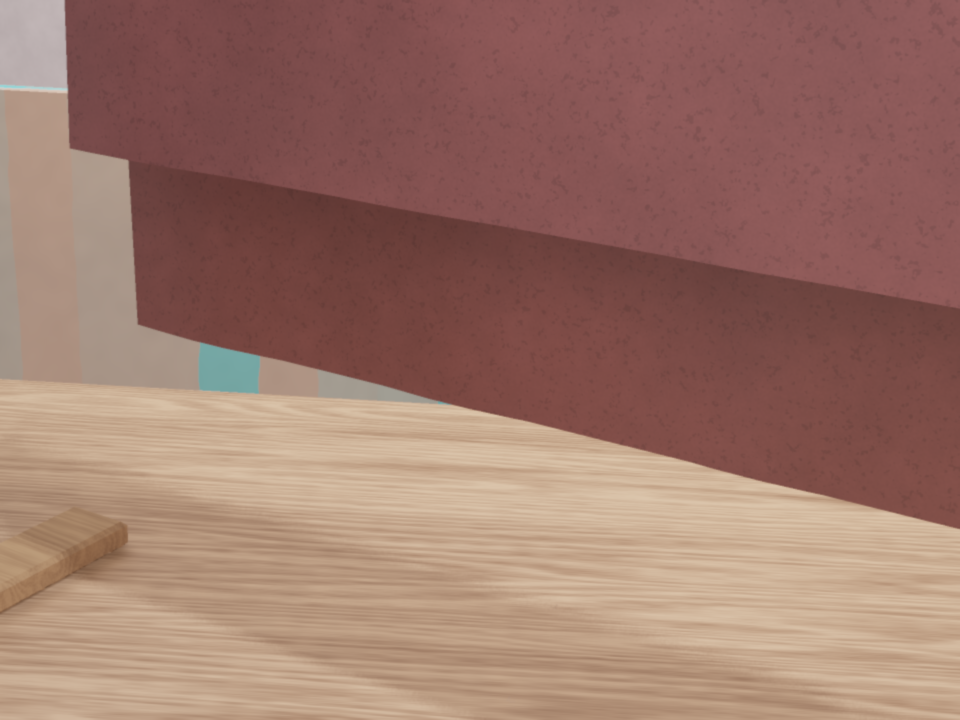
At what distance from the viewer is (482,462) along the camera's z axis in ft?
2.302

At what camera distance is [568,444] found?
72.9 cm

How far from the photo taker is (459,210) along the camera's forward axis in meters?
0.364

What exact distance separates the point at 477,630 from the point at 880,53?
0.311 meters

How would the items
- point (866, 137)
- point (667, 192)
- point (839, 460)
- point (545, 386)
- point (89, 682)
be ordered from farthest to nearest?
point (89, 682) → point (545, 386) → point (839, 460) → point (667, 192) → point (866, 137)

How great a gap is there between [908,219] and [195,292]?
9.26 inches

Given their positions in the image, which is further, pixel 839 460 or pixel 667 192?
pixel 839 460

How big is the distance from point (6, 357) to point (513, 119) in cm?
75.1

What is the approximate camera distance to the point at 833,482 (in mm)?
363

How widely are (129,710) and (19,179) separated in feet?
1.896

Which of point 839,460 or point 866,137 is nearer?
point 866,137

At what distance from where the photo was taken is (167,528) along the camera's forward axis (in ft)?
2.022

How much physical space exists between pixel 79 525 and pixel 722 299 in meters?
0.335

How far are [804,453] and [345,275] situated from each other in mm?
147

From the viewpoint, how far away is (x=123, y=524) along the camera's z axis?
59.4 centimetres

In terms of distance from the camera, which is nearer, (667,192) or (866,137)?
(866,137)

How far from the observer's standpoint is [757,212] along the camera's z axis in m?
0.325

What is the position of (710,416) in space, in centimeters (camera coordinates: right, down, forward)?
(6.2, 1.5, 37.4)

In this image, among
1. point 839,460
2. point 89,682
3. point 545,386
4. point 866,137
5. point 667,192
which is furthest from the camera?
point 89,682

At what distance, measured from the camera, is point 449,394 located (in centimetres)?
41.3

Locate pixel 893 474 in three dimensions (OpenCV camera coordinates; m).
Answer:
(0.105, 0.029, 0.354)

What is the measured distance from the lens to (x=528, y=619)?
55.6cm

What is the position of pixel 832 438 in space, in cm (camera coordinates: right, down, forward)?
(9.1, 2.0, 35.9)
